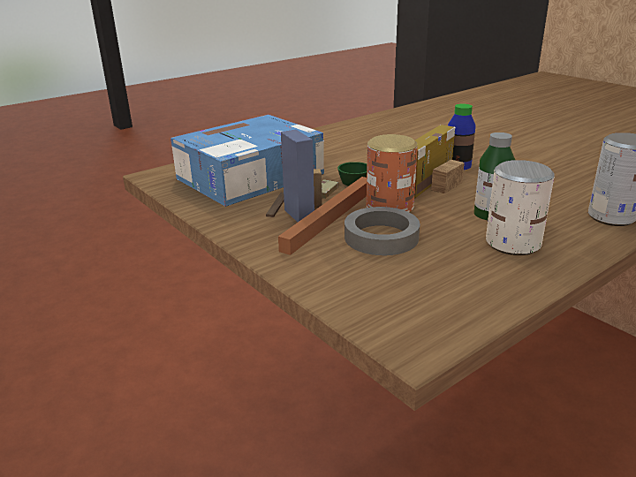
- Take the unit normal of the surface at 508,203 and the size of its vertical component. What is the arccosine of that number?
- 90°.
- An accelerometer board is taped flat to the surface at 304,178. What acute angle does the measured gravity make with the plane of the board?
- 0°.
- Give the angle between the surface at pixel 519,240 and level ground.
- 90°.
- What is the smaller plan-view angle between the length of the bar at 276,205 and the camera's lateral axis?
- 78°.
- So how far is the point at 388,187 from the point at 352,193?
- 73 mm.
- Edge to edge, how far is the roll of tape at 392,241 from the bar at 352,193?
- 32 mm.
